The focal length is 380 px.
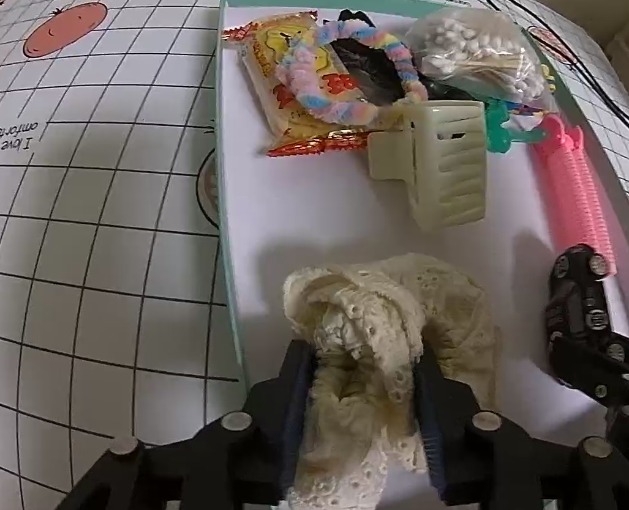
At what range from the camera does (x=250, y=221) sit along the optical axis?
0.157 m

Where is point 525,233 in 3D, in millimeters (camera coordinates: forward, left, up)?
(181, -113, 12)

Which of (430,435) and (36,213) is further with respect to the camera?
(36,213)

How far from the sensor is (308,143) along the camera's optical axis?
0.536 ft

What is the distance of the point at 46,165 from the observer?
0.154m

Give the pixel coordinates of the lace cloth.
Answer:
(390, 325)

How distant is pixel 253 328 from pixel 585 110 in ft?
1.052

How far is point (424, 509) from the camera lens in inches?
4.84

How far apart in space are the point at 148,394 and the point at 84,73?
18.8 centimetres

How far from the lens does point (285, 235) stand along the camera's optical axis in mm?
158

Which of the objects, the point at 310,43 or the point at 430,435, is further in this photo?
the point at 310,43

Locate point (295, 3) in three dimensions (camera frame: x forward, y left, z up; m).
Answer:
(0.198, 0.016, 0.157)

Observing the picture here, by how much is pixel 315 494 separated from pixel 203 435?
0.142 feet

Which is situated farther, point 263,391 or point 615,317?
point 615,317

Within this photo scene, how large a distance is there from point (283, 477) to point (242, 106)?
16.7 centimetres

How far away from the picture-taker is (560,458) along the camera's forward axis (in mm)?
62

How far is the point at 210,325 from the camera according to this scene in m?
0.141

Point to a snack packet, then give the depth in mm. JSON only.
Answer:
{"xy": [268, 70], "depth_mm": 164}

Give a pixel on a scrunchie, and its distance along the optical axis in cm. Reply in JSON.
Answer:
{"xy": [347, 74], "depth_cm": 16.6}

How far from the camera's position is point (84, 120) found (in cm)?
16.7
